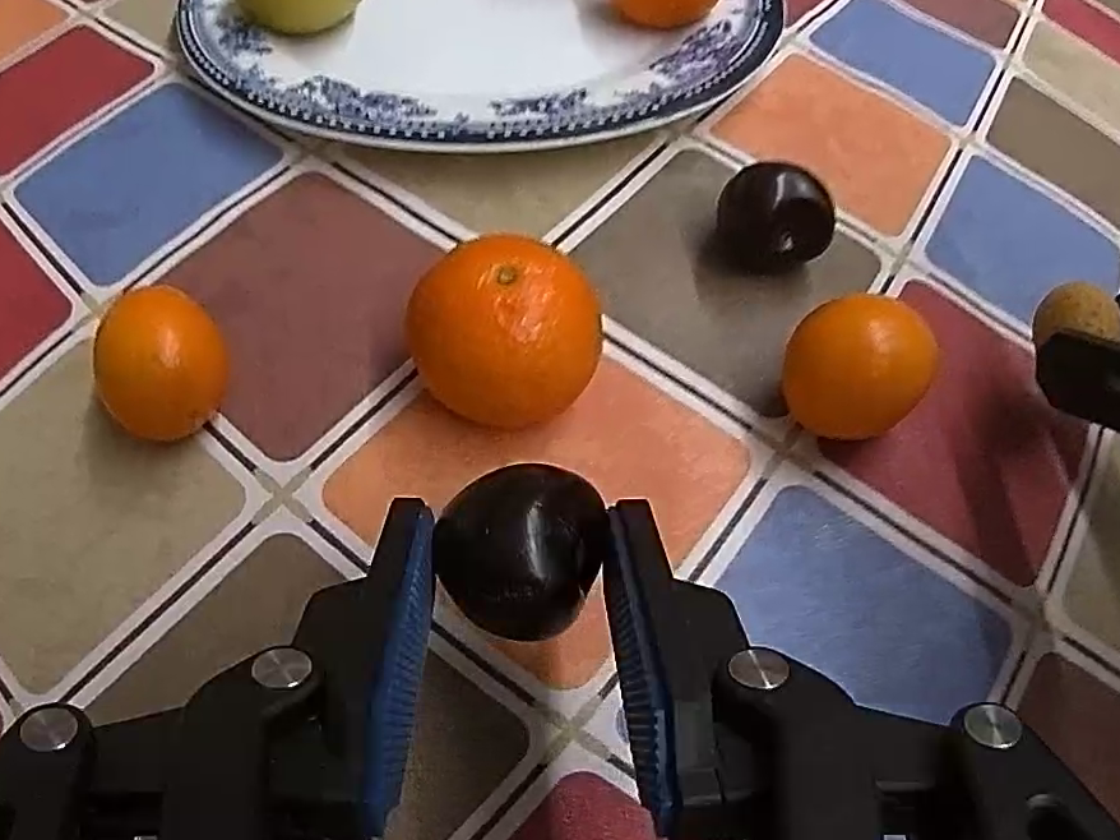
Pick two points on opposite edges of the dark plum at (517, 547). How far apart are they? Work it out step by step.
True span ≈ 2.7 cm
Opposite edges: (478, 625), (558, 467)
Span in the image = sqrt((558 - 478)^2 + (625 - 467)^2) = 177 px
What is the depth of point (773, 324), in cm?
18.7
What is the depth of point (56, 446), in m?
0.16
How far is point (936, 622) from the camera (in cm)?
14.2
